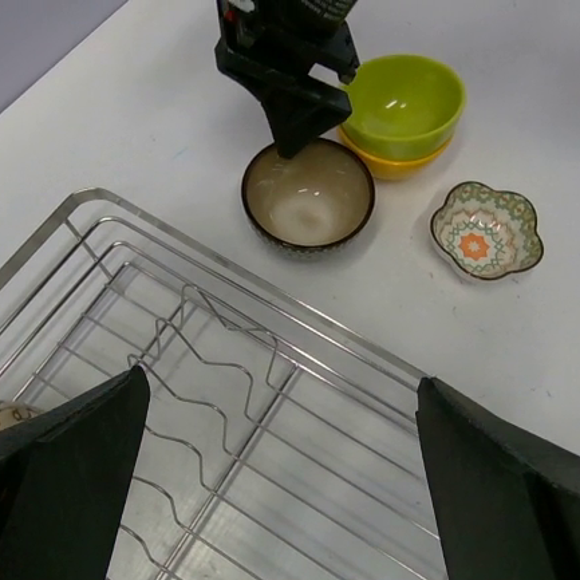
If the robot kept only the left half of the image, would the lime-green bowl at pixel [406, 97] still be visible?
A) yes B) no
B
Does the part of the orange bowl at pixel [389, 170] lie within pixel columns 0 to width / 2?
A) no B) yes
A
